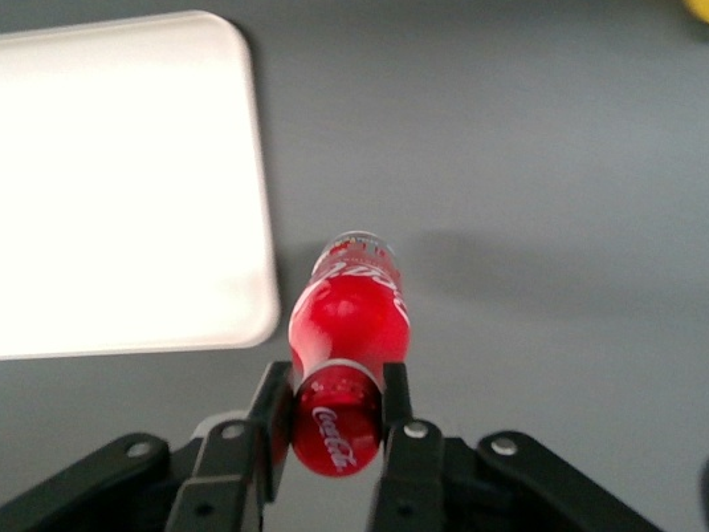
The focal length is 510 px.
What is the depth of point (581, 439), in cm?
42.1
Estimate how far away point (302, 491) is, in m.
0.447
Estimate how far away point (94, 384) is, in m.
0.447
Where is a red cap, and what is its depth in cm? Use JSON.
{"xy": [333, 426], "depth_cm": 13.9}
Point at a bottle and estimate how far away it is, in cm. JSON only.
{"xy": [350, 309], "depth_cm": 19.2}
